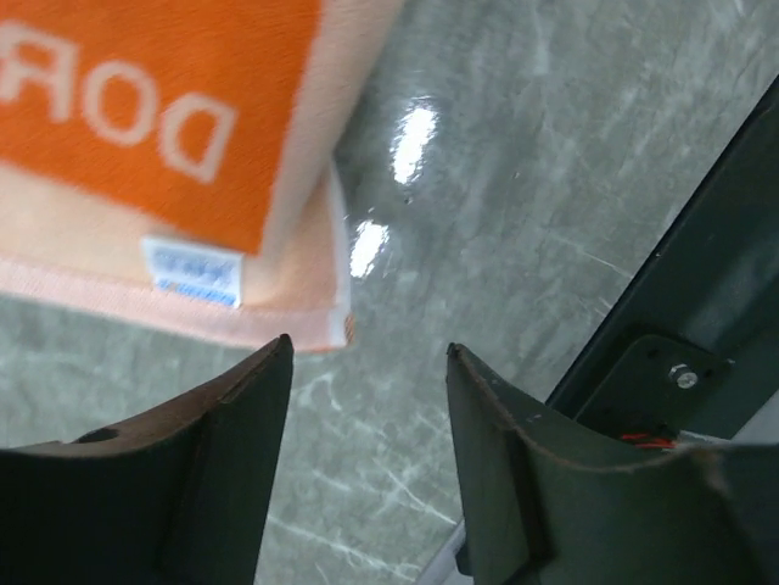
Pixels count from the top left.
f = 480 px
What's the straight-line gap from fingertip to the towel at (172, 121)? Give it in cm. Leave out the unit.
10.5
